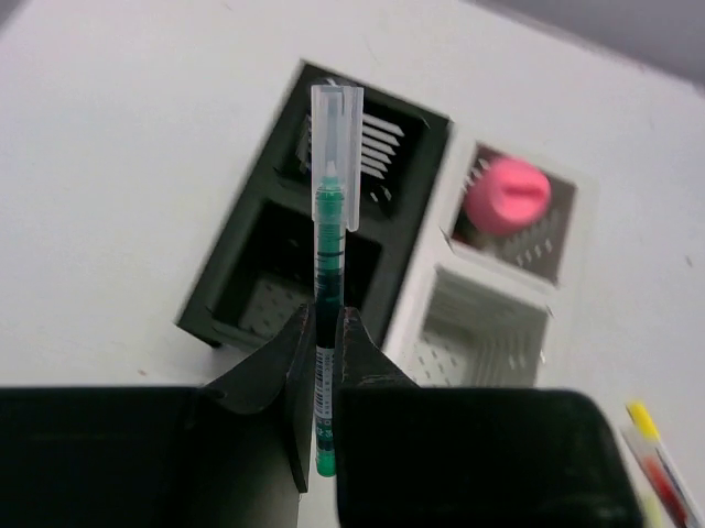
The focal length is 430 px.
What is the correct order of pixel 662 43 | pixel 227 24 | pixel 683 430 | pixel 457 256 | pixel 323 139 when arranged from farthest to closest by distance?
pixel 662 43, pixel 227 24, pixel 683 430, pixel 457 256, pixel 323 139

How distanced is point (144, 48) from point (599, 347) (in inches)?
20.47

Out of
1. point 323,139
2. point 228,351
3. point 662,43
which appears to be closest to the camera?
point 323,139

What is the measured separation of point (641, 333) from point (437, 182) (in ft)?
0.94

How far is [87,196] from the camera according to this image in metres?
0.37

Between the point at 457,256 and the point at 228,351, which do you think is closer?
the point at 457,256

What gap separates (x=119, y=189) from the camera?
0.38 metres

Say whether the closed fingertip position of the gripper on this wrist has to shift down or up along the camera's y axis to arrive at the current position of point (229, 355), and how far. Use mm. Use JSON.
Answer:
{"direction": "down", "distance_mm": 55}

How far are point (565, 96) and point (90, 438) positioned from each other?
55.6 centimetres

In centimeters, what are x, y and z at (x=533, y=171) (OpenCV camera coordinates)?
(11.2, -5.7, 25.4)

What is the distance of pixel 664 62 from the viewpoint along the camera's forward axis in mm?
510

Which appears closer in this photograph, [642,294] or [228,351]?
[228,351]

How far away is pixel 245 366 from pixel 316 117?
75 millimetres

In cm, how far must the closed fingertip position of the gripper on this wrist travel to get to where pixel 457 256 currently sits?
13.5

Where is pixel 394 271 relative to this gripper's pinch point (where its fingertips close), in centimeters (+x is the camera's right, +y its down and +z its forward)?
(3.5, -1.5, 10.3)

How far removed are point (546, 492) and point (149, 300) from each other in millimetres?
368

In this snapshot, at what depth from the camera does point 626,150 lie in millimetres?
467

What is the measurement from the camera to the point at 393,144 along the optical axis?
0.31m

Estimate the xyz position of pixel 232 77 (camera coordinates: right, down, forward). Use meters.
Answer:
(-0.109, -0.188, 0.423)

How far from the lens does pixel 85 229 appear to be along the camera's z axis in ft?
1.19

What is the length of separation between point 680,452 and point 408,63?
45.4 cm

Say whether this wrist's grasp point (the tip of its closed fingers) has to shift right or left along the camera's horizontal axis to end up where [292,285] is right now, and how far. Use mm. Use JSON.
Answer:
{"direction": "left", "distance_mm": 37}

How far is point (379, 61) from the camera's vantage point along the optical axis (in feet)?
1.49

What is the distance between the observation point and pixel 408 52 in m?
0.46

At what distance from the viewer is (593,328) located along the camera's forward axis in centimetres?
40.3

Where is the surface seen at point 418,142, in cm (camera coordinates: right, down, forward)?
(5.0, -8.4, 29.0)

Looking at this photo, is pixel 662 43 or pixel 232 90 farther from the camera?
pixel 662 43
